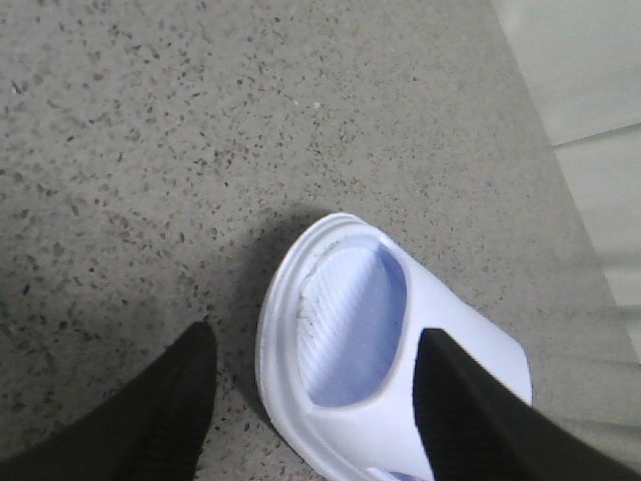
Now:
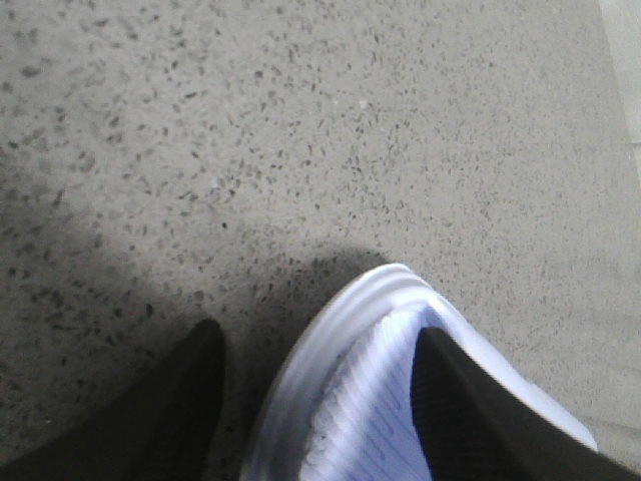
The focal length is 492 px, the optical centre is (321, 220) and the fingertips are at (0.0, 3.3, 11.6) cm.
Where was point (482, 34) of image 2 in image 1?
[404, 56]
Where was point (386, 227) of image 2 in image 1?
[344, 197]
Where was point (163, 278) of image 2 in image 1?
[189, 216]
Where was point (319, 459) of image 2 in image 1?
[311, 343]
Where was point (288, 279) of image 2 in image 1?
[275, 227]
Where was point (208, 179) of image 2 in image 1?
[213, 151]
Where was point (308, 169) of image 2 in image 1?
[281, 149]
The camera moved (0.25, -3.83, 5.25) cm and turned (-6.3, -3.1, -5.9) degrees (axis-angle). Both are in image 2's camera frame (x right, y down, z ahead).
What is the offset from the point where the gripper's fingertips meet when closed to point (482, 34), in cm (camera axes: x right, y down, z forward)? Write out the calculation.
Match in image 1: (404, 56)
Lens distortion: small
Corrected for the turn = (404, 56) rotated by (6.3, 3.1, 5.9) degrees = (456, 3)
Shift in y = 3 − 34 = -31 px
Pixels from centre = 3 − 220 = -217 px
Depth = (focal length × move down − pixels from centre × move ahead) ÷ shift = (492 × (-3.83) − (-217) × 5.25) ÷ (-31) = (-1884.36 − (-1139.25)) ÷ (-31) = -745.11 ÷ (-31) = 24.0 cm
Right of the camera ≈ 7.7 cm
Down from the camera ≈ -8.9 cm
From the fingertips = (right, down, depth) − fingertips = (7.7, -8.9, 24.0) − (0.0, 3.3, 11.6) = (7.7, -12.2, 12.4) cm
If I closed now, would that point be between the fingertips? no
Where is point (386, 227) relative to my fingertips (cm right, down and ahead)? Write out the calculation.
Match in image 1: (344, 197)
Lens distortion: small
Corrected for the turn = (344, 197) rotated by (6.3, 3.1, 5.9) degrees = (376, 146)
Shift in y = 146 − 227 = -81 px
Pixels from centre = 146 − 220 = -74 px
Depth = (focal length × move down − pixels from centre × move ahead) ÷ shift = (492 × (-3.83) − (-74) × 5.25) ÷ (-81) = (-1884.36 − (-388.5)) ÷ (-81) = -1495.86 ÷ (-81) = 18.5 cm
Right of the camera = (x − centre x) × depth ÷ focal length = (386 − 321) × 18.5 ÷ 492 = 2.4 cm
Down from the camera = (y − centre y) × depth ÷ focal length = (227 − 220) × 18.5 ÷ 492 = 0.3 cm
From the fingertips = (right, down, depth) − fingertips = (2.4, 0.3, 18.5) − (0.0, 3.3, 11.6) = (2.4, -3.0, 6.9) cm
If I closed now, would that point be between the fingertips? no
